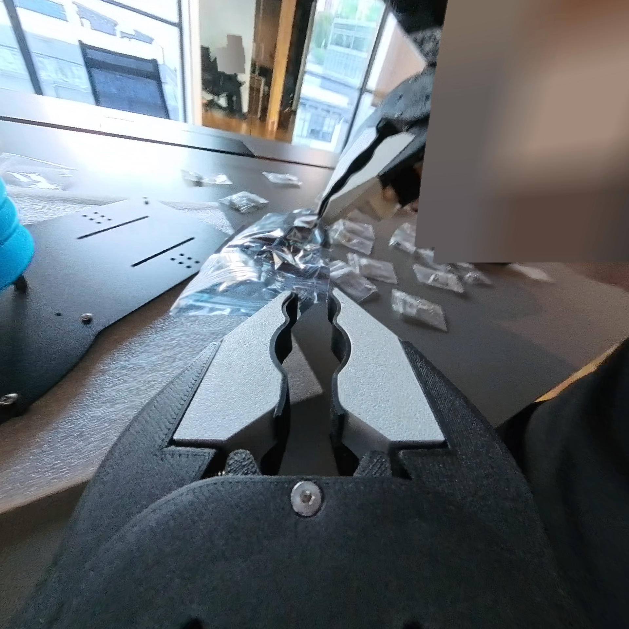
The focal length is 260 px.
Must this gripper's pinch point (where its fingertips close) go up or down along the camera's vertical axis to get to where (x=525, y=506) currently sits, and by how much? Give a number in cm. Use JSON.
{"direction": "down", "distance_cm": 5.2}

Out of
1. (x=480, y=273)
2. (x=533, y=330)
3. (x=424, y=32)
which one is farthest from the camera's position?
(x=480, y=273)

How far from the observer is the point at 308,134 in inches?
143.08

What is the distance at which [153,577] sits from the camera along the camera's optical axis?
41mm

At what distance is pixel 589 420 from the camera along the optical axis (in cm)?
15.9

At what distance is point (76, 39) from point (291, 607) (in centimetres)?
378.0

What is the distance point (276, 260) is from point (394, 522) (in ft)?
0.458

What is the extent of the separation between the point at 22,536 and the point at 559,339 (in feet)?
1.543

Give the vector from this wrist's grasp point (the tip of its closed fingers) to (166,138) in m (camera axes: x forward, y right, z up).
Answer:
(0.323, -0.267, 0.303)

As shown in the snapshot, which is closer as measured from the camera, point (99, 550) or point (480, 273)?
point (99, 550)

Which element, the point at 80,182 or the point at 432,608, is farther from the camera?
the point at 80,182

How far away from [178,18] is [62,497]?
3.762 metres

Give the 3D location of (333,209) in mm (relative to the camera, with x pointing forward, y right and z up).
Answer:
(234, 17, 93)

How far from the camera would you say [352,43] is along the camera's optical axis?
3.126 m

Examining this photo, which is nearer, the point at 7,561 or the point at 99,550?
the point at 99,550

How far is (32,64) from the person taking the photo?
7.215 ft

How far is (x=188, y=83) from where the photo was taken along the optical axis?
2.624 metres

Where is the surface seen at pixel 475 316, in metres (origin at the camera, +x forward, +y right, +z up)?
(0.311, 0.189, -0.003)

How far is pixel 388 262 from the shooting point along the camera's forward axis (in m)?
0.347

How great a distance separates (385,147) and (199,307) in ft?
0.651

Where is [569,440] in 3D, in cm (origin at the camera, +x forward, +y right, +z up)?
(16.6, 16.1, -8.0)

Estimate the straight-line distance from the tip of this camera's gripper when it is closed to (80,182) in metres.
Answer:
0.320

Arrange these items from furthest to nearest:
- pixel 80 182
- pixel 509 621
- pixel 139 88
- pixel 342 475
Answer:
pixel 139 88 → pixel 80 182 → pixel 342 475 → pixel 509 621

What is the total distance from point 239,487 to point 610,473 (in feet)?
0.641

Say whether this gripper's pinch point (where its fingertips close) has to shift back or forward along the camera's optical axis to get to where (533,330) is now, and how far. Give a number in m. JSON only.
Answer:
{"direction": "forward", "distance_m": 0.169}

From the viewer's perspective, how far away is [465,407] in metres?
0.071

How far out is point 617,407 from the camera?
14.8 cm
